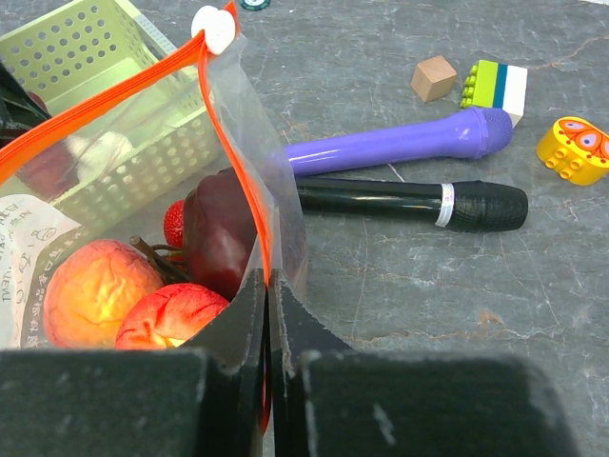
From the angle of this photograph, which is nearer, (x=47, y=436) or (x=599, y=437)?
(x=47, y=436)

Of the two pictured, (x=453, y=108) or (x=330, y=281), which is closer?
(x=330, y=281)

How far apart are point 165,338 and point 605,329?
35.4 centimetres

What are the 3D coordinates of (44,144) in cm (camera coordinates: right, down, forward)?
(-9.8, -3.2, 14.7)

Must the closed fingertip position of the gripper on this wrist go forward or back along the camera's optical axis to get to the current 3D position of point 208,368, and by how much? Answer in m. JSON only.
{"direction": "back", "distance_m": 0.113}

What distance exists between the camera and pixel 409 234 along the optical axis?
0.384 m

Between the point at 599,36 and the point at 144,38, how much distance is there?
511 millimetres

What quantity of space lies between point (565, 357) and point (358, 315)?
0.165 metres

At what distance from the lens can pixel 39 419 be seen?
0.095 feet

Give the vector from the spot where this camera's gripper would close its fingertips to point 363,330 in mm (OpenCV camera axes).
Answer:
(62, 67, 195)

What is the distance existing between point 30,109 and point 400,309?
369 millimetres

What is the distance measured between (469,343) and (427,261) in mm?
75

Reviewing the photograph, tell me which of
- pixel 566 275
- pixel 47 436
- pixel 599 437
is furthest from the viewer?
pixel 566 275

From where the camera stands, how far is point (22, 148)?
143 millimetres

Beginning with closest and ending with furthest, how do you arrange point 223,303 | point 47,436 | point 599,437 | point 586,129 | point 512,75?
point 47,436
point 223,303
point 599,437
point 586,129
point 512,75

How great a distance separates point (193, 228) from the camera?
0.738 ft

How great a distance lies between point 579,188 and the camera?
16.14 inches

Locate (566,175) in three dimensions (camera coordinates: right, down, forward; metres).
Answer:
(0.248, -0.050, 0.410)

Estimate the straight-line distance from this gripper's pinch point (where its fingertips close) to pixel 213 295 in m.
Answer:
0.056

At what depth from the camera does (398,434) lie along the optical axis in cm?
3.0

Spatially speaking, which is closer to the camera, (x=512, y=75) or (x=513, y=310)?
(x=513, y=310)

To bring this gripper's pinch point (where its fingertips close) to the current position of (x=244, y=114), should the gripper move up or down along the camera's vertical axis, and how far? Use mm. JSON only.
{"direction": "up", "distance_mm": 63}

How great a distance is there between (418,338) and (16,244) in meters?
0.291

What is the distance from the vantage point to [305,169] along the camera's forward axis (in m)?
0.387

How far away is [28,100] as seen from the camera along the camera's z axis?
0.344 m

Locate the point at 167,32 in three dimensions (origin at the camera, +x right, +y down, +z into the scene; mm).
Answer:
(-169, -242, 495)

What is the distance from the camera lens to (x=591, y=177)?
399mm
